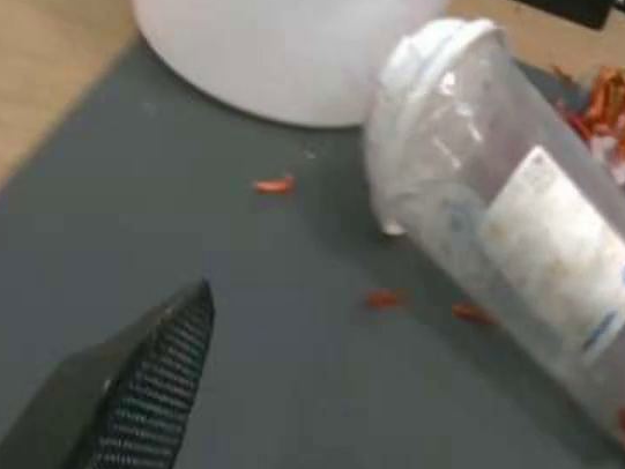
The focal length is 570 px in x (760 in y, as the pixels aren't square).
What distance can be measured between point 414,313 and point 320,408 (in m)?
0.064

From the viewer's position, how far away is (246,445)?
20.8cm

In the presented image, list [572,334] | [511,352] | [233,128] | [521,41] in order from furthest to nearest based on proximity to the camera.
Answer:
[521,41]
[233,128]
[511,352]
[572,334]

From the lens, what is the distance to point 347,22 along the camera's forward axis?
0.952ft

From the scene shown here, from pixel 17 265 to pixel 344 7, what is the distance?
172 mm

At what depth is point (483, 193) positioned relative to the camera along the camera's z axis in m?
0.213

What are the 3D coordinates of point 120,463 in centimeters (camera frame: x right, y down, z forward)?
(-2.9, 2.6, 9.0)

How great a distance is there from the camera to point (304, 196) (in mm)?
305

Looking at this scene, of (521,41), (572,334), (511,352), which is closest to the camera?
(572,334)

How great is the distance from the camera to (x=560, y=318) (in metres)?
0.201

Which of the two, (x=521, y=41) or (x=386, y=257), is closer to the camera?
(x=386, y=257)

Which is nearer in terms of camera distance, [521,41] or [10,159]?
[10,159]

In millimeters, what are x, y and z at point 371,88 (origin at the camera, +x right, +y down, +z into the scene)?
(36, -64, 324)

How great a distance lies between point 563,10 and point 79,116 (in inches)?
19.51

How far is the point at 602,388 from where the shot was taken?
20.3cm

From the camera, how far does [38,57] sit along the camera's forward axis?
0.368 m

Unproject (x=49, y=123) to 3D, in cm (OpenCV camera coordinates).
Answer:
(-14.0, -4.5, 32.4)

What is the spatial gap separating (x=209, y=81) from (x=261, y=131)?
0.116 feet

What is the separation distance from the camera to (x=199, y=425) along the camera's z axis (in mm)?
211

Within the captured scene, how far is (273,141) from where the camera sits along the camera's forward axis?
0.332 metres

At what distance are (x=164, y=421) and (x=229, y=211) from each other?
0.189 meters

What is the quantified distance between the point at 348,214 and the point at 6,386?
0.530ft

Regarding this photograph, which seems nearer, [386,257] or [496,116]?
[496,116]
